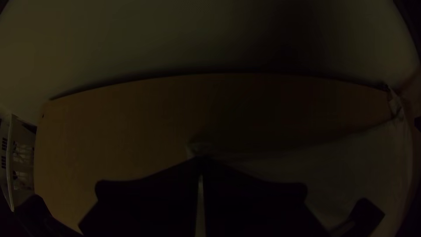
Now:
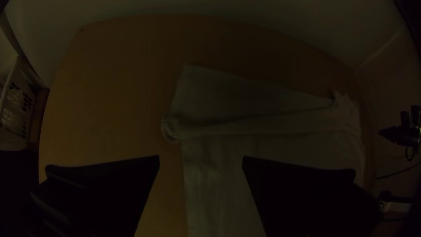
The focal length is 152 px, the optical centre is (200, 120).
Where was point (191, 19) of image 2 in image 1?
[220, 92]
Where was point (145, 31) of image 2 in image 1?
[109, 151]
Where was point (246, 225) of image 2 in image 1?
out of view
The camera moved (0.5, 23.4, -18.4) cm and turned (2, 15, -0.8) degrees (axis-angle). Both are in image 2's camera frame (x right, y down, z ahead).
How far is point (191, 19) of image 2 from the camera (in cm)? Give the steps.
Same point in image 1: (220, 92)
Lens distortion: too large to triangulate
Estimated depth ~ 32.2 cm
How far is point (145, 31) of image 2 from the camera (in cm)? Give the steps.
Same point in image 1: (109, 151)
Lens distortion: too large to triangulate
Estimated depth ~ 28.3 cm
